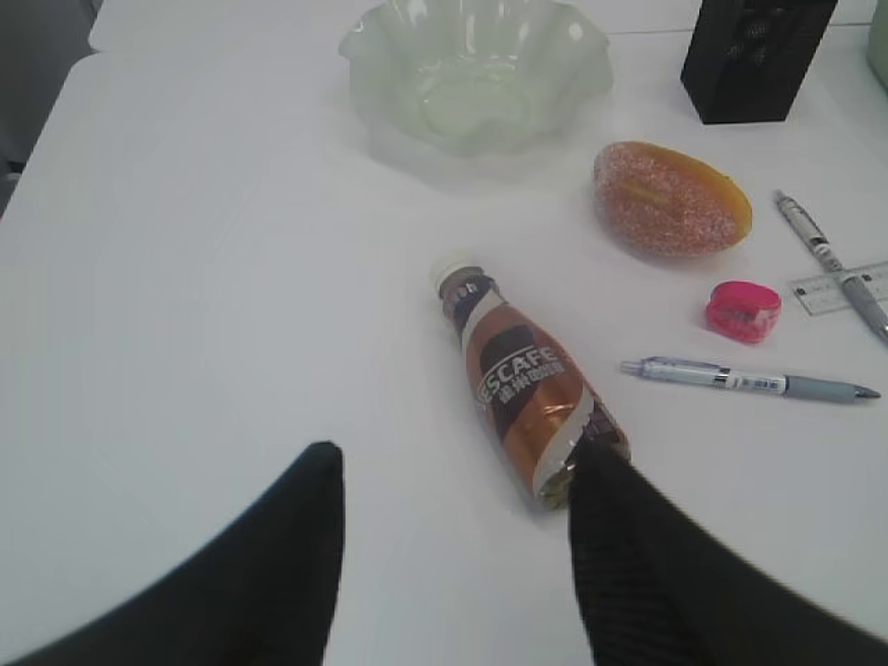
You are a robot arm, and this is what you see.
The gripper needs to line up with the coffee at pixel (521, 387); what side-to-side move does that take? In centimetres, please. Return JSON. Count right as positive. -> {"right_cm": 3.6}
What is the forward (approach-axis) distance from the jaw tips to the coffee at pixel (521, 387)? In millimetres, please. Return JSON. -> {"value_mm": 212}
